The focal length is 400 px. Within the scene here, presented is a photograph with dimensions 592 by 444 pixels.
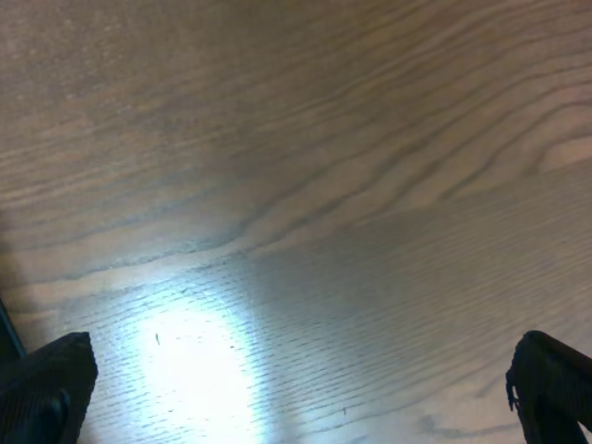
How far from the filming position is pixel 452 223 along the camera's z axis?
302 mm

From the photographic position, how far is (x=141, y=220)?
0.879 feet

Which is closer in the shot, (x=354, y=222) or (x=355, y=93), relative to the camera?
(x=355, y=93)

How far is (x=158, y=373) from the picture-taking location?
0.973 ft

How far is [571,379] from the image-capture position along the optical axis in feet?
0.24

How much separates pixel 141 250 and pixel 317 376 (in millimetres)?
166

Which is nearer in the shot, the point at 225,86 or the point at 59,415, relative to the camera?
the point at 59,415

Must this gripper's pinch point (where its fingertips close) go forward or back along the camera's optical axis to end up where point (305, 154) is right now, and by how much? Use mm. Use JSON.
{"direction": "forward", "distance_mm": 179}

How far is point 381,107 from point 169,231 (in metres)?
0.17

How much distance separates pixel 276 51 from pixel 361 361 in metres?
0.24

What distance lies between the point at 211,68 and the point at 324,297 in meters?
0.18

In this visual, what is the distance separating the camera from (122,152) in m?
0.26

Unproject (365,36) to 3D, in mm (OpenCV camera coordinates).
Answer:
(45, -121, 261)

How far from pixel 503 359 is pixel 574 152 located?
0.17m

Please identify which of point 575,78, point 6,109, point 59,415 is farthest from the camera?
point 575,78

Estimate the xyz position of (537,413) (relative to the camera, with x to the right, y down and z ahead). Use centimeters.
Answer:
(5.1, 4.1, 8.6)

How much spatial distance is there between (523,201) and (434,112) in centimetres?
10.0

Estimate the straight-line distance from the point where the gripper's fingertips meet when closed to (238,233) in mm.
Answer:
191

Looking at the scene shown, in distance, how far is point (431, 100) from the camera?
0.28 m

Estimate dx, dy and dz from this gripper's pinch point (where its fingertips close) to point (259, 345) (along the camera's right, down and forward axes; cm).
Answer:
(-2.4, 6.0, 20.8)

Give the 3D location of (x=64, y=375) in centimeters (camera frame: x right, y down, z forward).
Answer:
(-4.8, 3.2, 8.0)

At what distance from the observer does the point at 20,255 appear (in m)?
0.26

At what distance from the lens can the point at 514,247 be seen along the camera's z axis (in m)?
0.31

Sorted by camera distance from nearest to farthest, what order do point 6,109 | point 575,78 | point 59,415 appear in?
1. point 59,415
2. point 6,109
3. point 575,78

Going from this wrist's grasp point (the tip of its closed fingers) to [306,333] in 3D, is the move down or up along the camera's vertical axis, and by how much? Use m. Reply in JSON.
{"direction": "down", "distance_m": 0.051}

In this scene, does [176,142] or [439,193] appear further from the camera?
[439,193]

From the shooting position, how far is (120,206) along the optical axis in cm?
26.4
